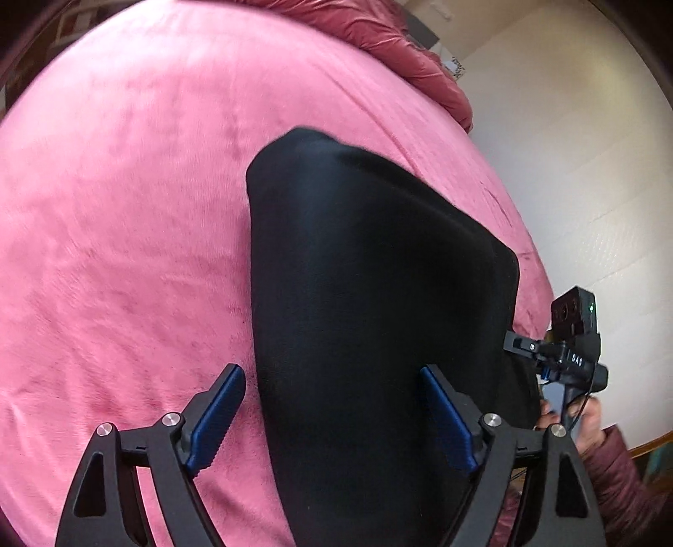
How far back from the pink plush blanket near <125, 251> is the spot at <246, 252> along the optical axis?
44 mm
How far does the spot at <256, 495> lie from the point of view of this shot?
109 mm
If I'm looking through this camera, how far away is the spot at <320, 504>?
92 mm
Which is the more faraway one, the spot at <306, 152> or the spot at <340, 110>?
the spot at <340, 110>
